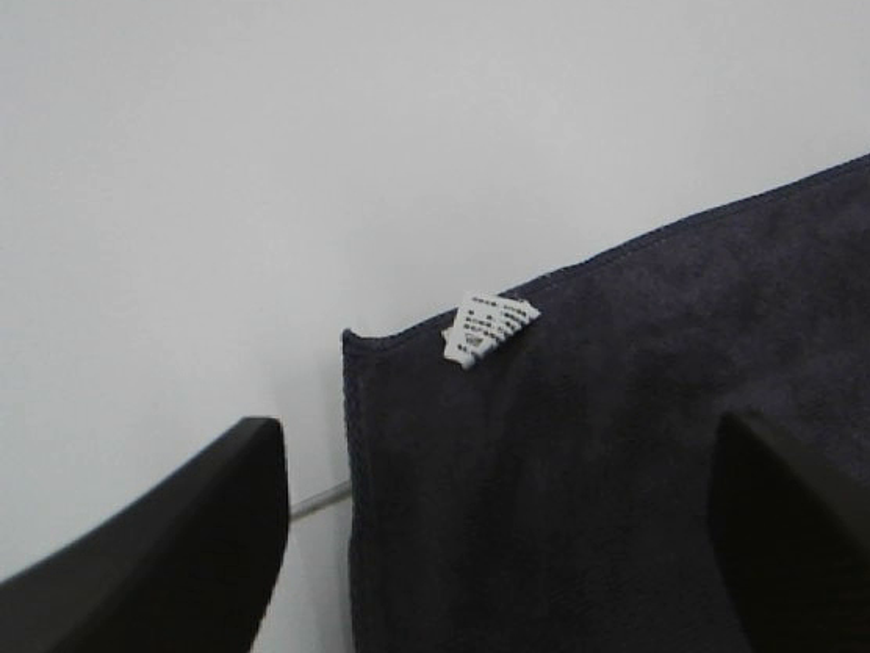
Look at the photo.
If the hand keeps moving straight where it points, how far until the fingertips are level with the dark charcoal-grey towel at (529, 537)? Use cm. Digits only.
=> 4.9
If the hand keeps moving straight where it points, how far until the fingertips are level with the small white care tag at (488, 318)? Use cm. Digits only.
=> 10.0
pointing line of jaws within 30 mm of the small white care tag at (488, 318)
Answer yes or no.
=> Yes.
